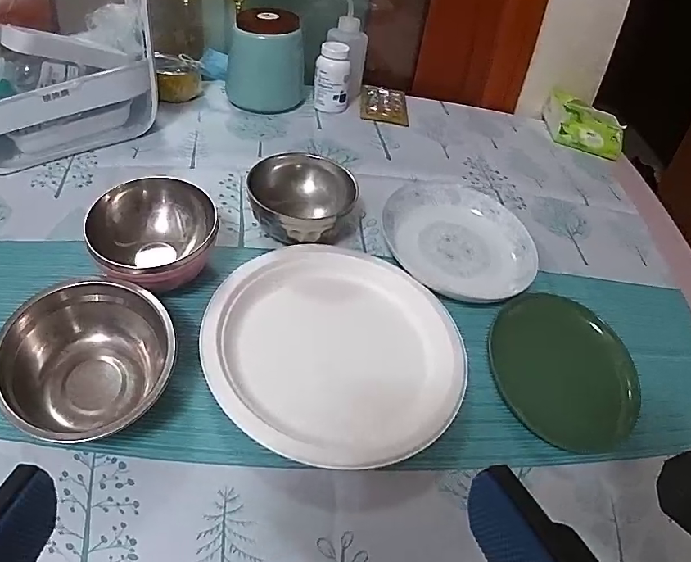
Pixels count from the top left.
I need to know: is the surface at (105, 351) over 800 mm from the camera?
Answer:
no
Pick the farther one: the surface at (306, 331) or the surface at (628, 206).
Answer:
surface at (628, 206)
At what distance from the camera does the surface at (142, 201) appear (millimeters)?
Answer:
447
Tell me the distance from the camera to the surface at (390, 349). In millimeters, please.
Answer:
447
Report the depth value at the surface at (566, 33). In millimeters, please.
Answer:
725
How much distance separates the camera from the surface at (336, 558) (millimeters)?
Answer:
316
